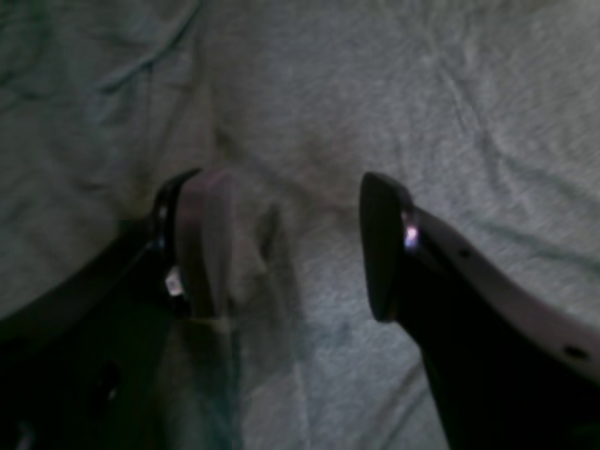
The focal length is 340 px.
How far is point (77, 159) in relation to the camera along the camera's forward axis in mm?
205

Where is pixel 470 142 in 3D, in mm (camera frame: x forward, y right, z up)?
(222, 110, 53)

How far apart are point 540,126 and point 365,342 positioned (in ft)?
0.592

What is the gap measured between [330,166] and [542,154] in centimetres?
14.0

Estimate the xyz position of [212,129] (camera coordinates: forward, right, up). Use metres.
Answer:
(0.211, -0.054, 0.059)

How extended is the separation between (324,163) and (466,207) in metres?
0.094

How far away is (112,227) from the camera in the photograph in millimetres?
203

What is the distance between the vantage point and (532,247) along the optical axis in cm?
22.0

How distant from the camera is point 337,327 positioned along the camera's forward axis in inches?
8.24

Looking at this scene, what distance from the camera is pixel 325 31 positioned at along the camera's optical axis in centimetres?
22.1

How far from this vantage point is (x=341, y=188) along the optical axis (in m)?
0.214

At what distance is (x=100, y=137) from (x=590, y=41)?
12.92 inches

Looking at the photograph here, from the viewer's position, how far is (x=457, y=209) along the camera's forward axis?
21.9 centimetres

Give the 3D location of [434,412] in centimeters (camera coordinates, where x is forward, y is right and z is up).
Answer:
(21.0, 8.2, -11.5)

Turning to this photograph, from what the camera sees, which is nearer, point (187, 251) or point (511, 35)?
point (187, 251)

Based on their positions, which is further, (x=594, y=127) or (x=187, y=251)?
(x=594, y=127)

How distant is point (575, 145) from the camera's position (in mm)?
227

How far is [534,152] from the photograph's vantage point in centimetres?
22.5

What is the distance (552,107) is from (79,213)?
309 millimetres

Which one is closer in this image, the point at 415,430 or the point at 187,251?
the point at 187,251
